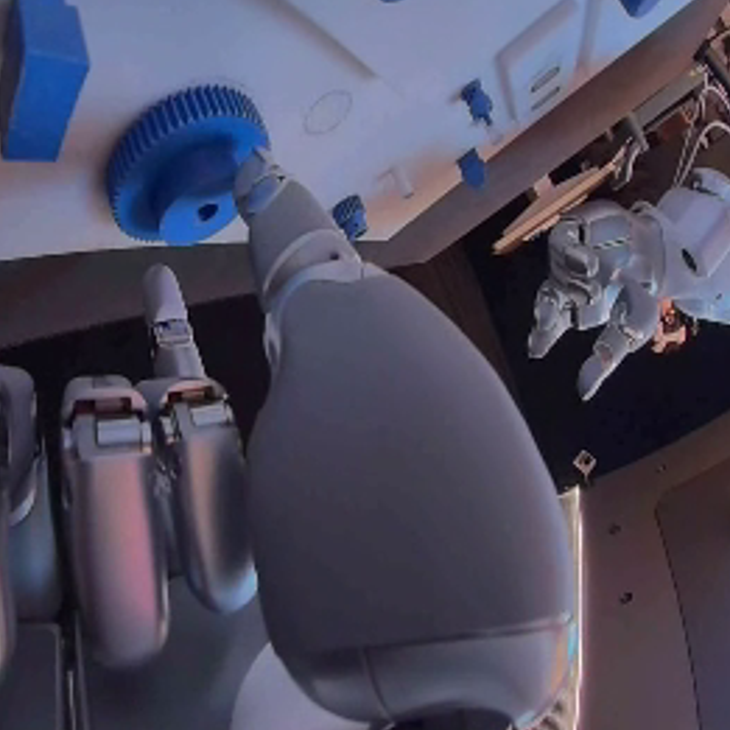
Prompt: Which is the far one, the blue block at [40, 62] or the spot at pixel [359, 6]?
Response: Of the blue block at [40, 62] and the spot at pixel [359, 6], the one with the larger depth is the spot at pixel [359, 6].

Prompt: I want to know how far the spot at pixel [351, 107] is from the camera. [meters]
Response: In this image, the depth of the spot at pixel [351, 107] is roughly 0.152 m.

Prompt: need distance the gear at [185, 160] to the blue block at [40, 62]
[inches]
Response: The gear at [185, 160] and the blue block at [40, 62] sit about 2.5 in from each other.

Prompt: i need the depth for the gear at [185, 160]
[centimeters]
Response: The gear at [185, 160] has a depth from the camera of 9.9 cm.

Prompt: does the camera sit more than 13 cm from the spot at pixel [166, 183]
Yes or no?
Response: No.

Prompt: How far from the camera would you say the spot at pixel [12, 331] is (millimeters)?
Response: In this image, the depth of the spot at pixel [12, 331] is roughly 136 mm.

